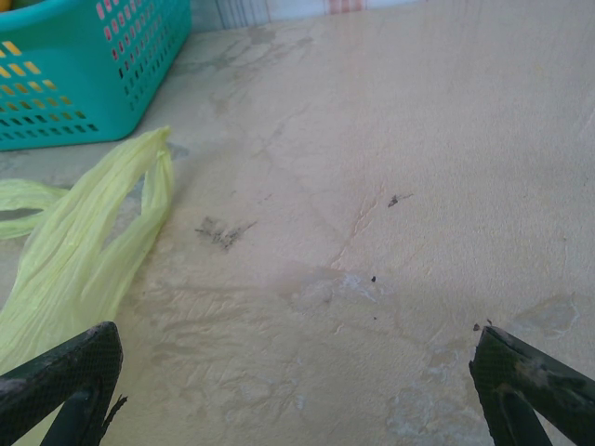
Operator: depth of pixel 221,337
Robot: I'd estimate 16.9 cm.
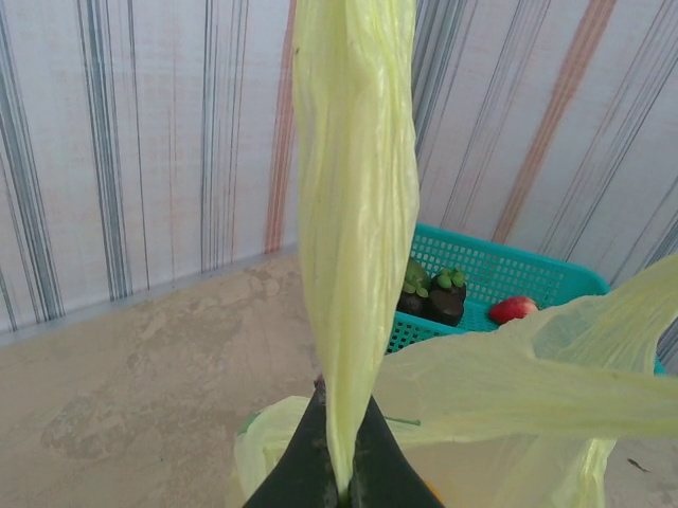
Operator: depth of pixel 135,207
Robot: I'd estimate 53.4 cm.
